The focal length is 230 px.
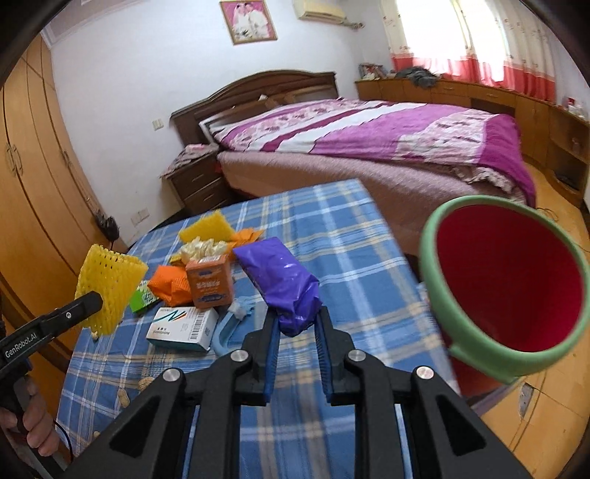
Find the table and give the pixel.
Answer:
(343, 236)

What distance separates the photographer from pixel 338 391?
0.210ft

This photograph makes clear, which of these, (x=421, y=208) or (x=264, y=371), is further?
(x=421, y=208)

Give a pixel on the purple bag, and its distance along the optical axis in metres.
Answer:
(284, 280), 0.126 metres

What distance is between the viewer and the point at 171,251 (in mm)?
403

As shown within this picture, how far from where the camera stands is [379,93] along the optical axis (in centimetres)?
242.7

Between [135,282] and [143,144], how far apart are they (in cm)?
195.5

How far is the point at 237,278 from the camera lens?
293 mm

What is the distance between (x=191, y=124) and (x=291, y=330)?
214.0 cm

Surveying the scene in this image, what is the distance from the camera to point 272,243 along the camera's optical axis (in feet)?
0.501

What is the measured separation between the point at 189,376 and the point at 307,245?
0.256 meters

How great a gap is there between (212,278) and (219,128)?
6.326 ft

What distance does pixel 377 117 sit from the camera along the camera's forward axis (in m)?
1.207

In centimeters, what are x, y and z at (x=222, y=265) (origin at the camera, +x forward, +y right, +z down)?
(22.7, -7.6, 0.9)

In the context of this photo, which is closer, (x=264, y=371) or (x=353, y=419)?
(x=264, y=371)

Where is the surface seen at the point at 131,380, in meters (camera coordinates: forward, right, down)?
(0.196, -0.207, 0.156)

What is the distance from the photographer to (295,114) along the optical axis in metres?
1.793

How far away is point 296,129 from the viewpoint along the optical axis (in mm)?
1391

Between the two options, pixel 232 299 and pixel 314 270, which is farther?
pixel 314 270

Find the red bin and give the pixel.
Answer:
(509, 287)
